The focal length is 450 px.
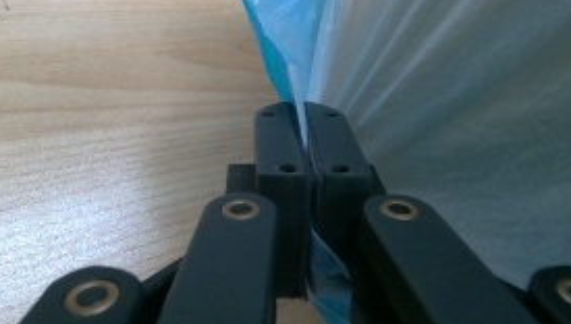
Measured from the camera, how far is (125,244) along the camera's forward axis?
0.411 feet

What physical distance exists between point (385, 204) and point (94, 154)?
9.1 centimetres

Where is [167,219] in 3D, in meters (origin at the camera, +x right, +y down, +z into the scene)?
(-0.036, 0.017, 0.134)

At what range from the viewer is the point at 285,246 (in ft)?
0.293

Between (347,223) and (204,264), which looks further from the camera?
(347,223)

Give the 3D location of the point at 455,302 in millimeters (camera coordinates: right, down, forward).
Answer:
(21, 18, 58)

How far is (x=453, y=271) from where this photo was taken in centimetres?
6.4

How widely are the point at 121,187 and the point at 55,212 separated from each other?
0.019 meters

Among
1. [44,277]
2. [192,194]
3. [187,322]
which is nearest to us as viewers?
[187,322]

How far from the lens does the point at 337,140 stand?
0.327 feet

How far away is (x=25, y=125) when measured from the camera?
127mm

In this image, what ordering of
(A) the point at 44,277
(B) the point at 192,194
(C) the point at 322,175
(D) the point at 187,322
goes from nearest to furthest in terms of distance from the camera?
(D) the point at 187,322
(C) the point at 322,175
(A) the point at 44,277
(B) the point at 192,194

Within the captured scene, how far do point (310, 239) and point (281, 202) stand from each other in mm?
11

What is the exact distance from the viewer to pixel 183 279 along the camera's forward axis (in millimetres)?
61

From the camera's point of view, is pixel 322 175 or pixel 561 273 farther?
pixel 322 175

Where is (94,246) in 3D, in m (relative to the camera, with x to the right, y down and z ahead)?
(-0.052, 0.023, 0.121)

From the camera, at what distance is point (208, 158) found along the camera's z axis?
15.0 cm

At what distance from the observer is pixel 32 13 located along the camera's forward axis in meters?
0.143

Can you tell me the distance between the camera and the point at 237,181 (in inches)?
3.88

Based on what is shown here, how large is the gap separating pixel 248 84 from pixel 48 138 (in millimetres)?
74

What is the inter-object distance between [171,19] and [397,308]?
0.463 feet

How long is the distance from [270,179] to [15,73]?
96mm

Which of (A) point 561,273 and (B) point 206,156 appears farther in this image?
(B) point 206,156
